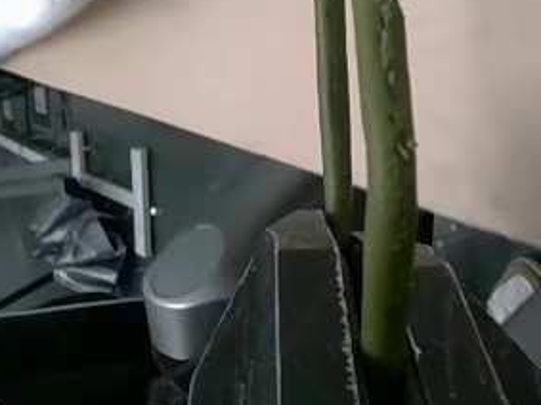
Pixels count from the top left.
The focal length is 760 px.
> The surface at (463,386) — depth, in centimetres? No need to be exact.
6 cm
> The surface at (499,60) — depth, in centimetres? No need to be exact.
12 cm
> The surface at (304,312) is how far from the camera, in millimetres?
66 mm
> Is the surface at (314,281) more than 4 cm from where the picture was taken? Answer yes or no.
Yes
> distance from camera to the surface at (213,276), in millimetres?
477 mm
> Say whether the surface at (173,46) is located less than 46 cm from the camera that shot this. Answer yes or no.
Yes
